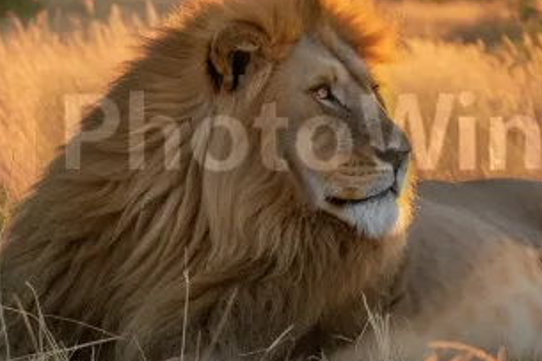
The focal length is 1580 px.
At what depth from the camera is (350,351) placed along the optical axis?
490cm

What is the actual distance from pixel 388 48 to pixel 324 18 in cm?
30

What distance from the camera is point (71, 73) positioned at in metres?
10.8

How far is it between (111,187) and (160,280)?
325mm

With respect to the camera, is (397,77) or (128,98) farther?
(397,77)

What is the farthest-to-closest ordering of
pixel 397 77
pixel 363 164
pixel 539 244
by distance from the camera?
pixel 397 77 → pixel 539 244 → pixel 363 164

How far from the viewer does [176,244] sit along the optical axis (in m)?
4.74

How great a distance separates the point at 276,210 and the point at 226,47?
1.64 feet

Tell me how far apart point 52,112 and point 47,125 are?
9.4 inches

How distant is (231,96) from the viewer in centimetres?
463

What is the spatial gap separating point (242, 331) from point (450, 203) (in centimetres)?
135

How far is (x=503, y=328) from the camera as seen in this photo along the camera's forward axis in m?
5.35

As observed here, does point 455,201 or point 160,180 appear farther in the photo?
point 455,201

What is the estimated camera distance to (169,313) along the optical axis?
15.2 ft

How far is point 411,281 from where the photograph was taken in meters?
5.18

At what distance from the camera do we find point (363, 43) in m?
4.93

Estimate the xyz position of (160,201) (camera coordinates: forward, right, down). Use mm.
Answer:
(4754, -332, 64)

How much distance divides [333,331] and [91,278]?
2.50ft

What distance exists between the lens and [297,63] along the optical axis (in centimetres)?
467

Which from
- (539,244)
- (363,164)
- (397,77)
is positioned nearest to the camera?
(363,164)

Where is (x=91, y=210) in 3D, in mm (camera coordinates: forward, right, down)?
(4818, -547, 92)

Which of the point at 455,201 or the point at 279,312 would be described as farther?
the point at 455,201

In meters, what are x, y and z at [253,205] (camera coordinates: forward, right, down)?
(4.61, -0.05, 0.07)
